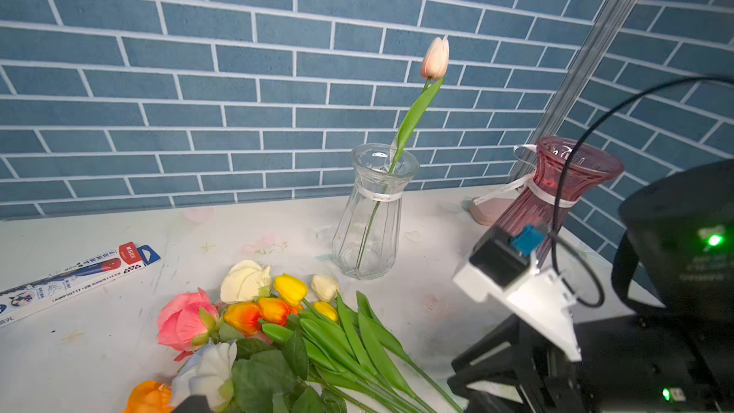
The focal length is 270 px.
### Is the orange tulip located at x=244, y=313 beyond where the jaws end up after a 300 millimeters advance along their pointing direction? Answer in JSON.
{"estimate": false}

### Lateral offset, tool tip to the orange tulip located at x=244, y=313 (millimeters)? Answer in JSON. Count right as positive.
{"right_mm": -104}

